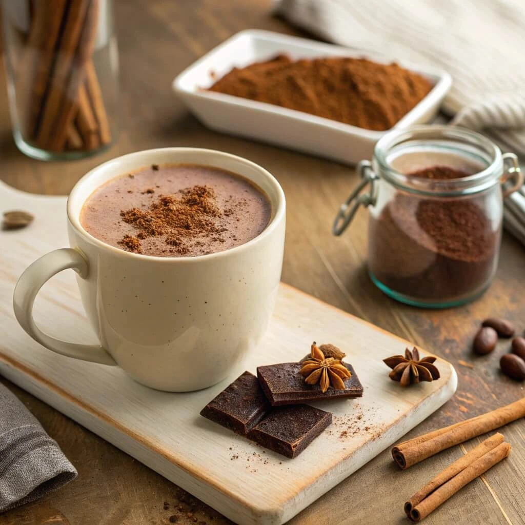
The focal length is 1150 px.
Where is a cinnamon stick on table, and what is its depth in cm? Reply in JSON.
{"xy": [456, 477], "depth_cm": 47.2}
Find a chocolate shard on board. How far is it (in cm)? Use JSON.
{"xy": [296, 387], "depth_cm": 48.6}
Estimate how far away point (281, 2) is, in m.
0.932
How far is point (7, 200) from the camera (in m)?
0.633
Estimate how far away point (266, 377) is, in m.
0.488
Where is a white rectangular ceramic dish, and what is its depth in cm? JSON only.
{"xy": [284, 117], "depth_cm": 70.4}
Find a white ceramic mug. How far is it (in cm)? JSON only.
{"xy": [165, 292], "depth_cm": 45.9}
